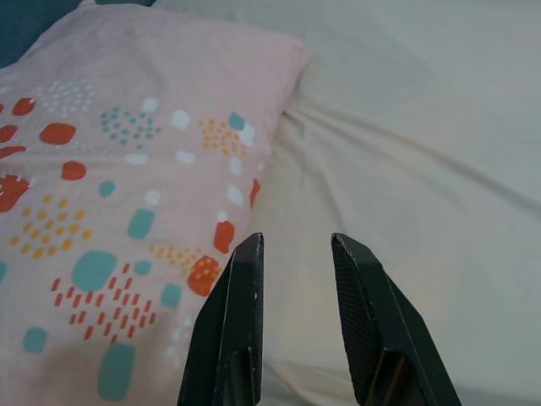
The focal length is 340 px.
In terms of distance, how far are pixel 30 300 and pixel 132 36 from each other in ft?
1.148

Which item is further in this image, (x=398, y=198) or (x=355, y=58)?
(x=355, y=58)

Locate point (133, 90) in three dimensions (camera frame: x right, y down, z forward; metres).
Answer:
(-0.148, -0.117, 0.372)

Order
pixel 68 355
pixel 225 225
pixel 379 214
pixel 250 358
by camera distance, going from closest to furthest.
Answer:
1. pixel 250 358
2. pixel 68 355
3. pixel 225 225
4. pixel 379 214

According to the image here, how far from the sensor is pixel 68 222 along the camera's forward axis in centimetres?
27.0

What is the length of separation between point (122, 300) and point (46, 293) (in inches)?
1.98

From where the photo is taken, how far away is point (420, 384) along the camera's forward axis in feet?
0.204

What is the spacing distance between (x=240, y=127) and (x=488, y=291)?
0.330 m

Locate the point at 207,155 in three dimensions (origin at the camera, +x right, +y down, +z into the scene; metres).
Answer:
(-0.063, -0.044, 0.347)

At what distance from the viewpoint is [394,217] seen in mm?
433

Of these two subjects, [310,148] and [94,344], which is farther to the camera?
[310,148]

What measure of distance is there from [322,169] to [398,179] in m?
0.103

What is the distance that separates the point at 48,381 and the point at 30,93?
28.6 centimetres

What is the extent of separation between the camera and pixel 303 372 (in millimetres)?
347

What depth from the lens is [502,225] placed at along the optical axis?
0.425 meters

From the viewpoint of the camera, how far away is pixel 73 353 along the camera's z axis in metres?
0.244

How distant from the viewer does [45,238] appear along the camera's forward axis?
0.262 meters

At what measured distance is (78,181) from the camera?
291 mm

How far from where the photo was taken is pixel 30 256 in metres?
0.255

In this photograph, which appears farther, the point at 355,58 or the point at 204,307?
the point at 355,58

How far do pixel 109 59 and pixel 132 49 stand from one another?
3.3 centimetres

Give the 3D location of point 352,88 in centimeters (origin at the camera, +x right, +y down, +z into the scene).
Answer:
(14.0, -18.8, 58.4)

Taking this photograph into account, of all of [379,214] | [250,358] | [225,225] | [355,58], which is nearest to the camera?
[250,358]
